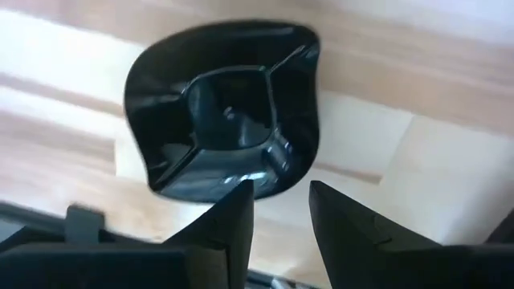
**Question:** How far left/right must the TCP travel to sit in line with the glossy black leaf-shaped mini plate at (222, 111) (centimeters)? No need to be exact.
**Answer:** left by 3 centimeters

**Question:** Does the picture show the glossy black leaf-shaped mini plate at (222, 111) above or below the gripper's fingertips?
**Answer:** above

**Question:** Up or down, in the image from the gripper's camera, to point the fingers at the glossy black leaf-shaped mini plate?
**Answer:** up

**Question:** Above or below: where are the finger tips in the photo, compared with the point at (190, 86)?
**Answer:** below

